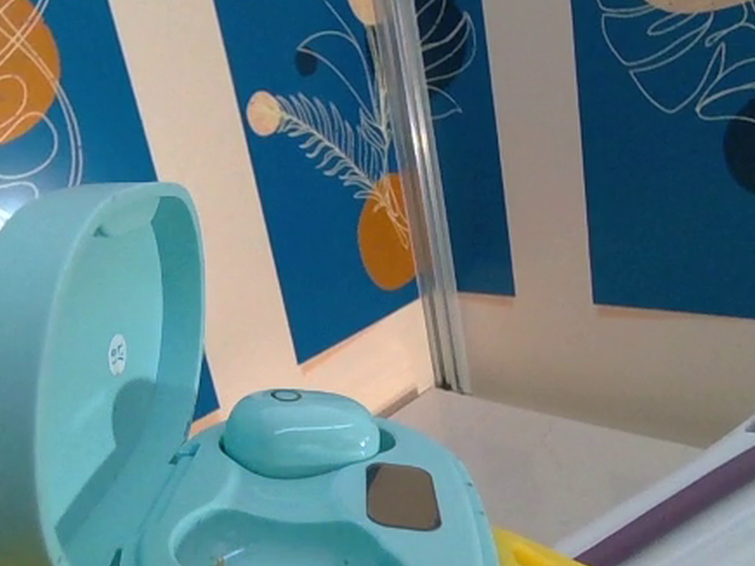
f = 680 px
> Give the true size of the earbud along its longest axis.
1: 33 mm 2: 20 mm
2
